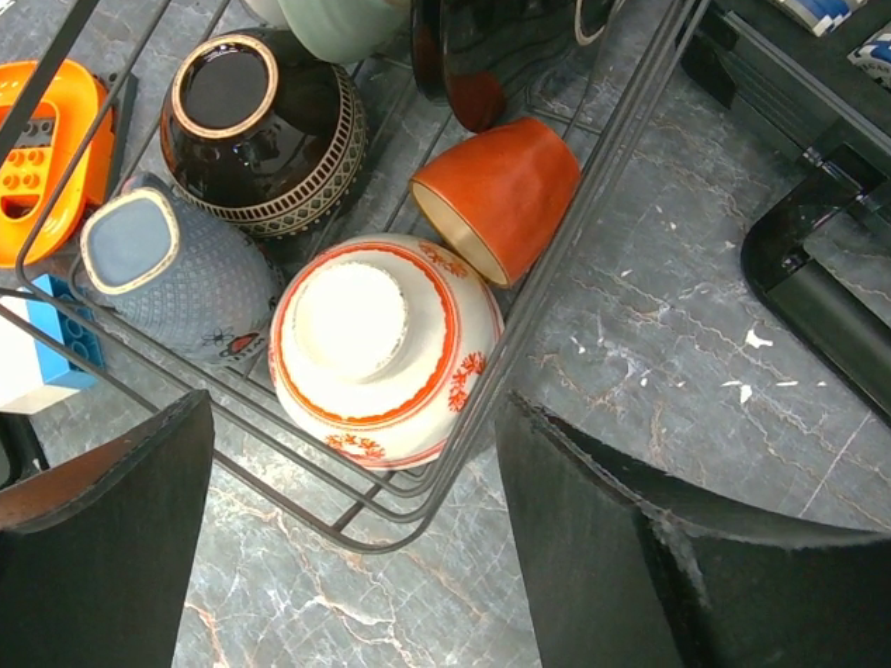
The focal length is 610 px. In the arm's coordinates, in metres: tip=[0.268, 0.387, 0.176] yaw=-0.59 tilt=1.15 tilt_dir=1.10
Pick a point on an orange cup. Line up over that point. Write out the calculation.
Orange cup: at (493, 189)
Spot straight below the gripper: (425, 435)
Error right in the image ≈ 0.033 m
Error up in the image ≈ 0.096 m
Image right, in the arm's axes = (cos(yaw), sin(yaw)) = (cos(-0.59), sin(-0.59)) = (0.831, -0.556)
Image up, in the arm's axes = (-sin(yaw), cos(yaw)) = (0.556, 0.831)
Move = error right · image right + error up · image up = 0.033 · (0.831, -0.556) + 0.096 · (0.556, 0.831) = (0.081, 0.061) m
Target = tip + move = (0.268, 0.387) + (0.081, 0.061) = (0.349, 0.448) m
Length of the move = √(0.081² + 0.061²) = 0.101 m
Already lined up (within 0.02 m)? 0.101 ≥ 0.02, so no
